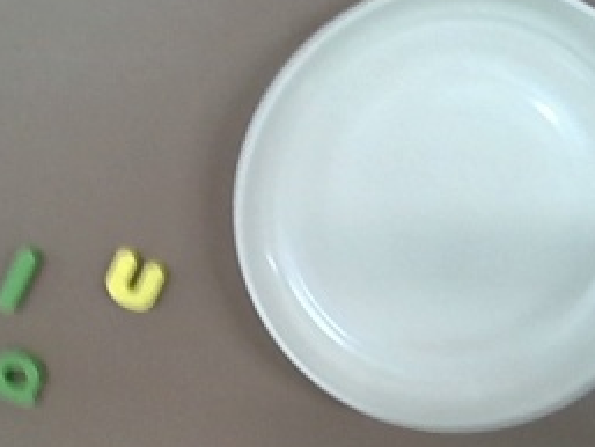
Operator: How far away from the viewer does the spot at pixel (52, 8) sit?
Robot: 40.5 centimetres.
Operator: From the spot at pixel (510, 288), how far is the spot at pixel (322, 385)?
Robot: 9.9 centimetres.
Operator: What's the 3D distance the spot at pixel (420, 325) to the spot at pixel (503, 228)?
Robot: 5.9 centimetres.
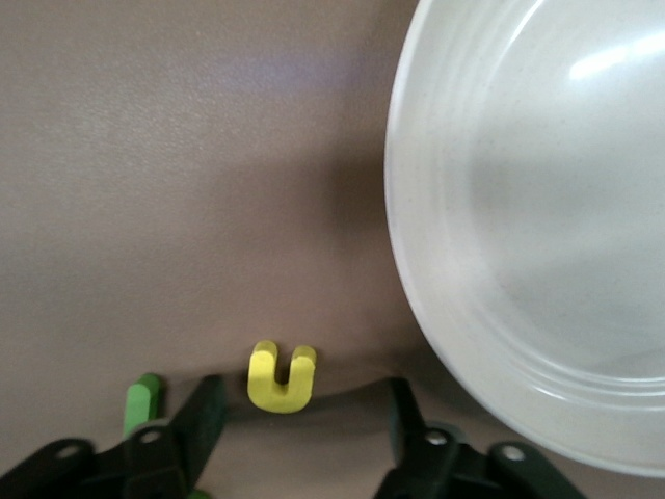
Operator: How far away from the viewer does the spot at pixel (426, 237) sit?
Robot: 12.0 centimetres.
Operator: From the spot at pixel (335, 98), how far is the spot at pixel (556, 243)?
Robot: 8.6 centimetres.
Operator: What's the 3D distance the spot at pixel (193, 31) to the spot at pixel (349, 457)?
Robot: 16.1 centimetres.
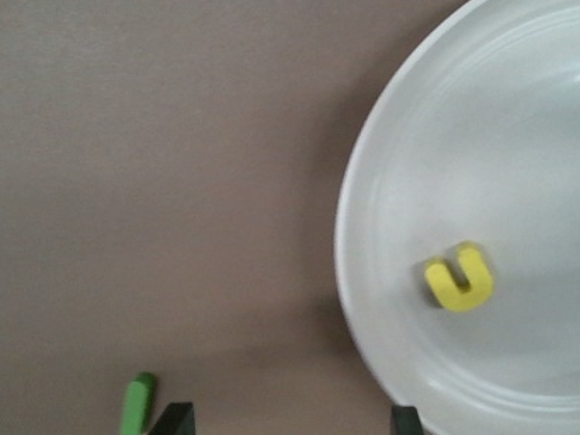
Operator: How far away from the viewer does the spot at pixel (511, 90) sit?
Robot: 19.3 centimetres.
Operator: From the spot at pixel (493, 197), how far is the spot at pixel (405, 163)?
Robot: 3.8 centimetres.
Operator: What's the 3D distance the spot at pixel (499, 180) to the spot at pixel (511, 90)?
Robot: 3.4 centimetres.
